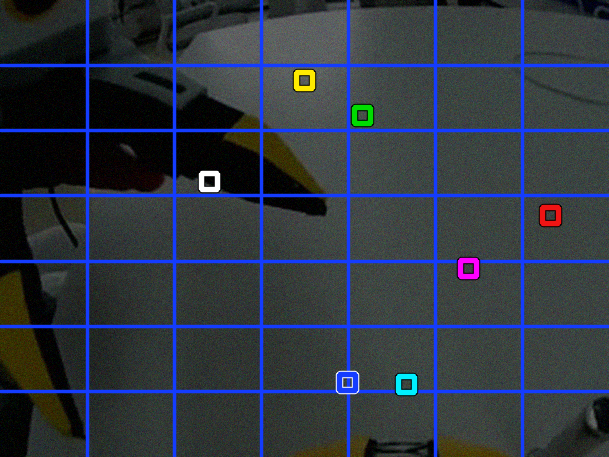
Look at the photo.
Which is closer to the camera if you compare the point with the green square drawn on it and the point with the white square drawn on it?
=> Looks like the point with the white square drawn on it.
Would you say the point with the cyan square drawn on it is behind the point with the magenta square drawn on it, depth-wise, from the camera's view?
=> no
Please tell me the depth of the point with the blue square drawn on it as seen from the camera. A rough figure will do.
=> The camera is 16 centimeters from the point with the blue square drawn on it.
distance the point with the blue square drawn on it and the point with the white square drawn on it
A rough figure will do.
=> Around 10 centimeters, point to point.
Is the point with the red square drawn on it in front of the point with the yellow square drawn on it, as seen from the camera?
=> yes
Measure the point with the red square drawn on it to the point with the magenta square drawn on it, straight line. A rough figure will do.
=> My estimate is 7 centimeters.
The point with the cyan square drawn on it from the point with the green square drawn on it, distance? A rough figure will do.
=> About 23 centimeters, straight-line.
